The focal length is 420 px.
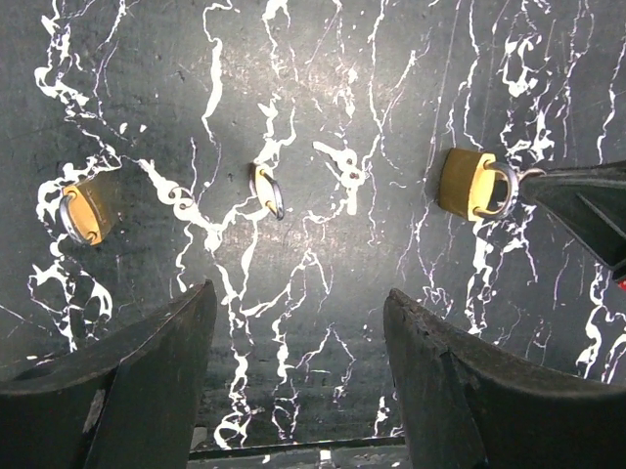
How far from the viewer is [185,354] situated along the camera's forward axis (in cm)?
11.1

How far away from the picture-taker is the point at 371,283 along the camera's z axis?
0.34m

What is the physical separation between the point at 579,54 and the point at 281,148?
24.4 cm

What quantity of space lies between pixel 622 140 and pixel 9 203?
18.48 inches

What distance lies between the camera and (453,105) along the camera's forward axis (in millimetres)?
316

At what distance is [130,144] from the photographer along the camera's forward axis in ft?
0.88

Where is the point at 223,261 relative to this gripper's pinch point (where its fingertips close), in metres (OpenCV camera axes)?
(-0.059, 0.000, 0.156)

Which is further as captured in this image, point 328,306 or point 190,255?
point 328,306

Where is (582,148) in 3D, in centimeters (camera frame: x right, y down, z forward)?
(22.4, -7.2, 35.4)

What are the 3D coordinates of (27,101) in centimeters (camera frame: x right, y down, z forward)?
(-17.1, -8.0, 24.7)

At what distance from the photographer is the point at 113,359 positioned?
0.08 metres

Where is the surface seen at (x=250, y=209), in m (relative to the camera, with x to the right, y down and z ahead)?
(-0.044, -0.018, 0.299)

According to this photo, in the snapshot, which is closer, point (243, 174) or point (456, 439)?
point (456, 439)

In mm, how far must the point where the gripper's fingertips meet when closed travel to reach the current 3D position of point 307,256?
171

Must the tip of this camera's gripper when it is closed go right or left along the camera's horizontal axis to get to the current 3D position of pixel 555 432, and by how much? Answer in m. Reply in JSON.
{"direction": "right", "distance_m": 0.036}

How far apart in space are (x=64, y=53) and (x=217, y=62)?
0.294ft

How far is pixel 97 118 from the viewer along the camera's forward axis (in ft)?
0.85

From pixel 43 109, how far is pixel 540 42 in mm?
347

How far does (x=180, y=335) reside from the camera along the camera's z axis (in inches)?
4.19

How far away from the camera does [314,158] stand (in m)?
0.30

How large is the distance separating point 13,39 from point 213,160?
0.430 feet

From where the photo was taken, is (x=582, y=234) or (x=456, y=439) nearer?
(x=456, y=439)

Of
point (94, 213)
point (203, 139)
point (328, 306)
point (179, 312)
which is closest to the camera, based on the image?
point (179, 312)

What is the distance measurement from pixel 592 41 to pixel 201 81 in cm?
29.8

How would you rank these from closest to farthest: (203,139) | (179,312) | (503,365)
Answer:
1. (503,365)
2. (179,312)
3. (203,139)

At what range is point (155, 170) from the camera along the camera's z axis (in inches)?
10.88

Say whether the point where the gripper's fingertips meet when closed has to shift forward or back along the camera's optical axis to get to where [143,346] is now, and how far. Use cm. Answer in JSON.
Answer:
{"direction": "back", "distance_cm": 6.3}
